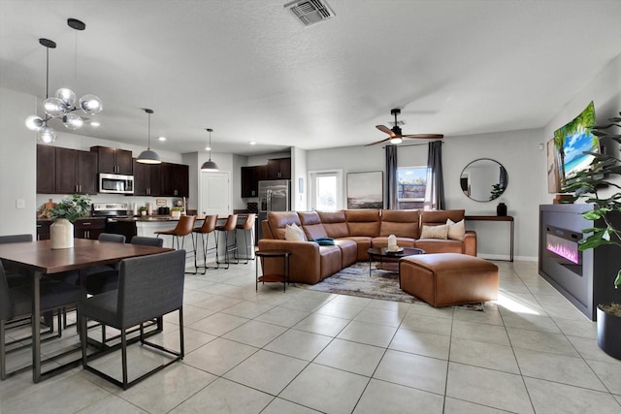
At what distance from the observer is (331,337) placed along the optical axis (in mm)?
2609

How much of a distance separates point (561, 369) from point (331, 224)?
185 inches

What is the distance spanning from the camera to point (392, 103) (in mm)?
4395

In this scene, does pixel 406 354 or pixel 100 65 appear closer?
pixel 406 354

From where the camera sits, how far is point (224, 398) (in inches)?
70.7

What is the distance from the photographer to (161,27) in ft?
8.16

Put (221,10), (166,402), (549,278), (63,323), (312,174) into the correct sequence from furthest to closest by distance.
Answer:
1. (312,174)
2. (549,278)
3. (63,323)
4. (221,10)
5. (166,402)

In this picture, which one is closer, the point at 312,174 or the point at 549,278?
the point at 549,278

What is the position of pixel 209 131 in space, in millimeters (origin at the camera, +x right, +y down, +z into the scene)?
(-2087, -1558, 6109)

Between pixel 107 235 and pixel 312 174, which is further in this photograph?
pixel 312 174

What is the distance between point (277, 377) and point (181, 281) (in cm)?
99

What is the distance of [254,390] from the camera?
1.87 metres

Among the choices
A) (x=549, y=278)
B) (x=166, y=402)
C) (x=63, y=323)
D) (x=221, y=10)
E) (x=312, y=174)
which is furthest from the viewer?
(x=312, y=174)

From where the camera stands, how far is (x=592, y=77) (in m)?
3.54

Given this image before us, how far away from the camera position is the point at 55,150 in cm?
571

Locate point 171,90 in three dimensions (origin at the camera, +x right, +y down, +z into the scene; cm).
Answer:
(-184, -154, 391)

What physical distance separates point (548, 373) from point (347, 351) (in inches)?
53.8

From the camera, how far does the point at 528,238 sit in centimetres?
604

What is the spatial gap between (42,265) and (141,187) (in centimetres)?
612

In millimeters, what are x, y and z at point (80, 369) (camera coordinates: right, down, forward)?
(-1656, 1171, 2133)

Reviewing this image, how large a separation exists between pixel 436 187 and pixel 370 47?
4.57 meters

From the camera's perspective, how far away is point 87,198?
2766 millimetres

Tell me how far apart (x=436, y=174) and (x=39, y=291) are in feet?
22.0
